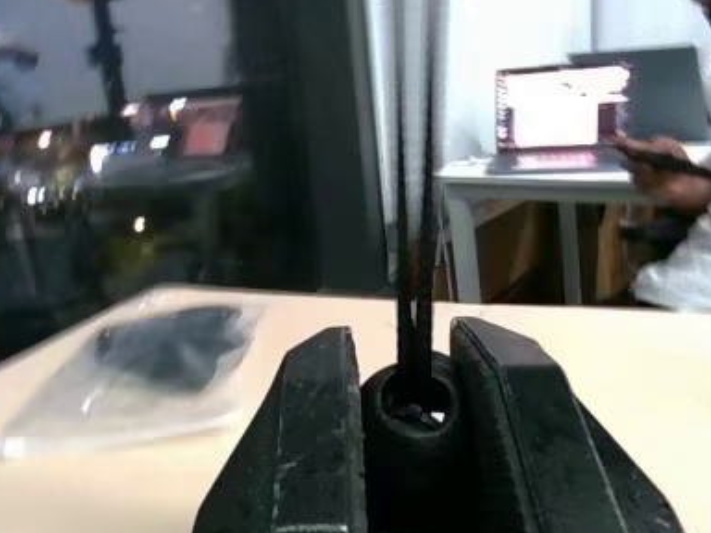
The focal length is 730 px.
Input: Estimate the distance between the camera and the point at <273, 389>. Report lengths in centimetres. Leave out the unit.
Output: 8.2
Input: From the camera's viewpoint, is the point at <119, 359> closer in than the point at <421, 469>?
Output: No.
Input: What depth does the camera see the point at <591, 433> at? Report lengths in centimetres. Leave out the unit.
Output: 7.0
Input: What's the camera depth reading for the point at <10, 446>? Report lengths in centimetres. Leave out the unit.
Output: 50.9
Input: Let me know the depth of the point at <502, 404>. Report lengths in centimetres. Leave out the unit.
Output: 7.3
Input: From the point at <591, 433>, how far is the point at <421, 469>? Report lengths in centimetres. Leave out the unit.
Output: 1.8
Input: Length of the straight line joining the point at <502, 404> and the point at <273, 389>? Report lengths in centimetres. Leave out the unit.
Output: 2.6
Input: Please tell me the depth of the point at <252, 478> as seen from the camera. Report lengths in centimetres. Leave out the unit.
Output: 6.8
